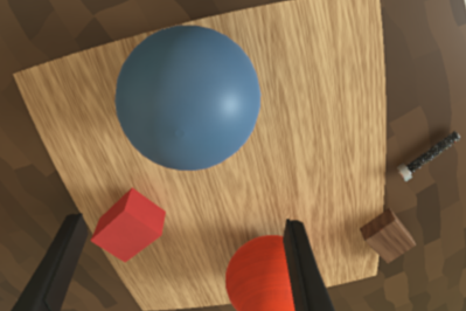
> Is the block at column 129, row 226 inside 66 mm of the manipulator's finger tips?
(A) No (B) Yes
A
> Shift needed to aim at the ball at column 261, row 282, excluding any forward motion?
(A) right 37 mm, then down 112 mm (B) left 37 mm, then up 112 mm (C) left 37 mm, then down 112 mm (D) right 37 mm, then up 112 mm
A
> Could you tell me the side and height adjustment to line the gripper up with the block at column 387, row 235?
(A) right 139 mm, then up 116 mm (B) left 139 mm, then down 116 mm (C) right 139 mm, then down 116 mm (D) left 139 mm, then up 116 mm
C
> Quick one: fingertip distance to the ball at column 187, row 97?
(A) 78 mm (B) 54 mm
B
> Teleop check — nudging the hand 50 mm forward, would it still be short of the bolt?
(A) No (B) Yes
B
